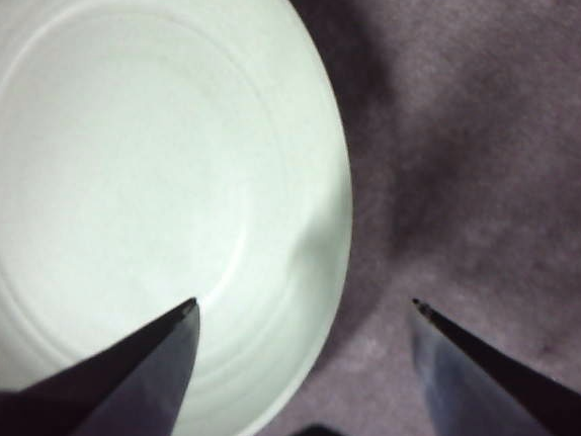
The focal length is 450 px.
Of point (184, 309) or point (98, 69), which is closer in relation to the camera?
point (184, 309)

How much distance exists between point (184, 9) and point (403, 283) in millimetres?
121

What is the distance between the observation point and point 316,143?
140 mm

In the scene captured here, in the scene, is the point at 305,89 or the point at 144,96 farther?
the point at 144,96

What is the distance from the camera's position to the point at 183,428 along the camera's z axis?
0.17 m

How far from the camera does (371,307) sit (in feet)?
0.52

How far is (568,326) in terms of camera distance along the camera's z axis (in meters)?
0.14

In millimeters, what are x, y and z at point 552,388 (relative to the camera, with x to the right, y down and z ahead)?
(49, 32, 84)

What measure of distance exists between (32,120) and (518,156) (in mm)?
183

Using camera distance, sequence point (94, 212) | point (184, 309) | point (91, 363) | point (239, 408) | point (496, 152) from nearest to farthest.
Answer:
point (91, 363) → point (184, 309) → point (496, 152) → point (239, 408) → point (94, 212)

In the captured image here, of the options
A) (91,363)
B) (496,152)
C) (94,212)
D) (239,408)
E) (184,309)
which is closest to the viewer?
(91,363)

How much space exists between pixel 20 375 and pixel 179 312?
128 mm

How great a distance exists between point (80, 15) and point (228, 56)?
0.06 meters

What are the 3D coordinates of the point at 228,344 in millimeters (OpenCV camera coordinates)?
(-24, 49, 178)

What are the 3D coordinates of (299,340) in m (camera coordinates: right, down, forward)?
(0.003, 0.041, 0.151)

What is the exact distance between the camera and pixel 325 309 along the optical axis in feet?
0.46

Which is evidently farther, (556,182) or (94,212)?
(94,212)

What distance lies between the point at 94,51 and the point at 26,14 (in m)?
0.03

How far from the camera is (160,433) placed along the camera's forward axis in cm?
10.5

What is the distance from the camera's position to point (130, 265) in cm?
18.8

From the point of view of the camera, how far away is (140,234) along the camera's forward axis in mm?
185

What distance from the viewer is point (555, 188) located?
0.443ft

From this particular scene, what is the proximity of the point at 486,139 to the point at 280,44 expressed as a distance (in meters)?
0.07
